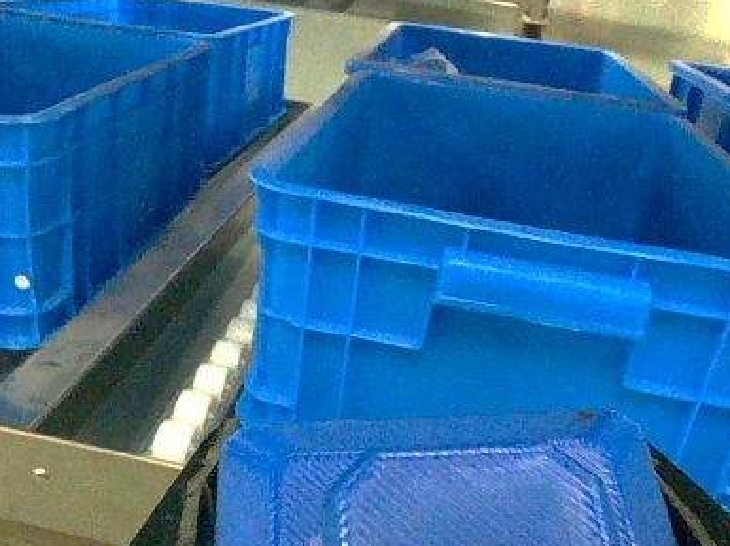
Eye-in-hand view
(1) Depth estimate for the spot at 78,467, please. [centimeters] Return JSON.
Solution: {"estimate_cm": 41.0}
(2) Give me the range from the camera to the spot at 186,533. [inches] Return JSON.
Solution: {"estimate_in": 2.7}
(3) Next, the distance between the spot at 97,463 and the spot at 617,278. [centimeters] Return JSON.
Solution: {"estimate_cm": 28.5}
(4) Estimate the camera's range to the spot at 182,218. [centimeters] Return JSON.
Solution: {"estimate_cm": 73.1}
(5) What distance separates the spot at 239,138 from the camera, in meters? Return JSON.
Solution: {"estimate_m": 1.022}
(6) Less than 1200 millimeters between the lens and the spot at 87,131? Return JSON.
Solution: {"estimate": true}
